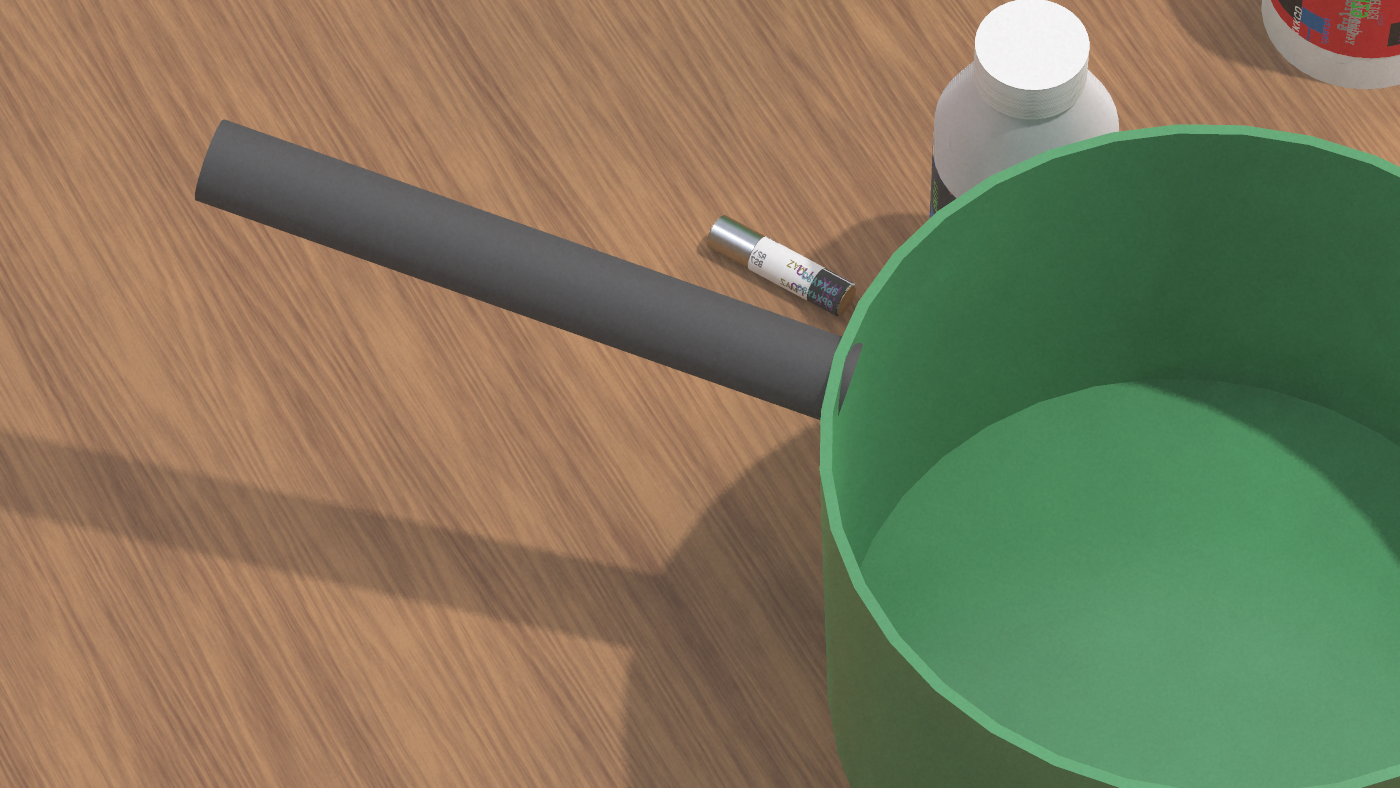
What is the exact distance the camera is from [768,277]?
1381mm

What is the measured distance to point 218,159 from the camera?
1.235m

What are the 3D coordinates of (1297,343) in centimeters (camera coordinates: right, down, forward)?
(16.3, -1.4, 133.8)

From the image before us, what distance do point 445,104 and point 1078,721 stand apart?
0.272 metres

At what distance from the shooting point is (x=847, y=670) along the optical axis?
4.085 ft

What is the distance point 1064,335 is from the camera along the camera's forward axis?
133.6cm

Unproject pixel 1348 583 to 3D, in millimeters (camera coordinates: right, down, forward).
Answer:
(175, 51, 1325)

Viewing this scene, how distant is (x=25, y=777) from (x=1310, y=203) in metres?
0.372

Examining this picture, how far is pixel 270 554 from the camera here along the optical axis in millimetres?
1340

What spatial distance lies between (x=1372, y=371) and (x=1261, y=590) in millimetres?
67

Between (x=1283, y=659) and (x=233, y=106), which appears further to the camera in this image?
(x=233, y=106)

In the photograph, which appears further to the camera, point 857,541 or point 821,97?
point 821,97

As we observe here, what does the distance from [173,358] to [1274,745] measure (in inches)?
12.83

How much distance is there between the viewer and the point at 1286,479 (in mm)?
1344

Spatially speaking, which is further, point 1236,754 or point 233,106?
point 233,106

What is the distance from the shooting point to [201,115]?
55.96 inches

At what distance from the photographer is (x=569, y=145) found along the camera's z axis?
4.638 ft

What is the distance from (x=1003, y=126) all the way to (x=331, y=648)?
0.751 ft

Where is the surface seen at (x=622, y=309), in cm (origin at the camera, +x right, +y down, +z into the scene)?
(-1.9, -2.1, 123.4)

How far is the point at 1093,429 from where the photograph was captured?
4.440ft

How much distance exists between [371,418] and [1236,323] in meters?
0.240
